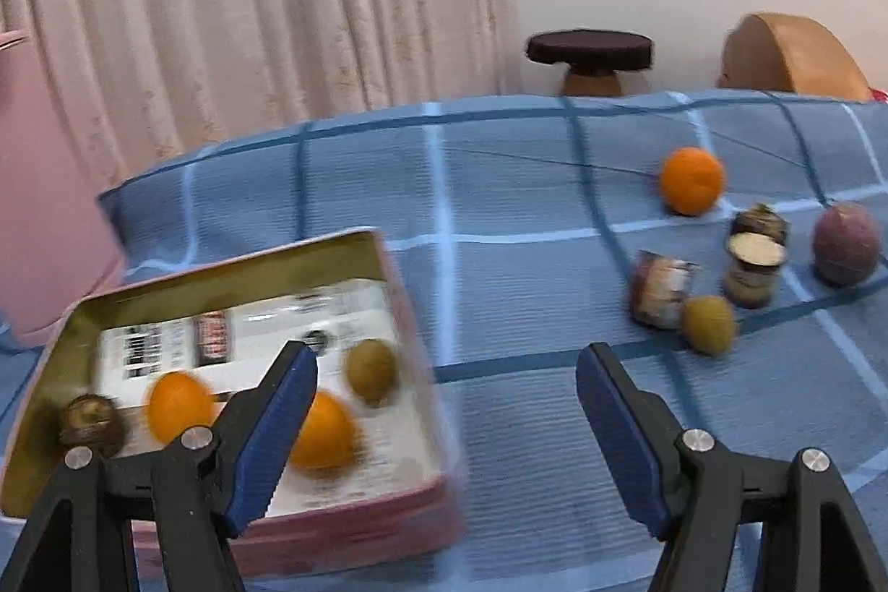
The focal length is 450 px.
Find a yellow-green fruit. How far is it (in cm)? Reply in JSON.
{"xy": [371, 371], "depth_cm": 18.2}
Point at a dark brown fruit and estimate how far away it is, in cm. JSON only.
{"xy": [91, 423], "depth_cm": 15.1}
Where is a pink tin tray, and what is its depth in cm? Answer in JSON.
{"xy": [266, 273], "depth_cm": 22.9}
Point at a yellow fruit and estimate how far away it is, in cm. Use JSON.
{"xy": [709, 324], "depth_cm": 17.5}
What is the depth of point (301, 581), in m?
0.117
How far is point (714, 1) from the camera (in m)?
1.804
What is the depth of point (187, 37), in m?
0.887
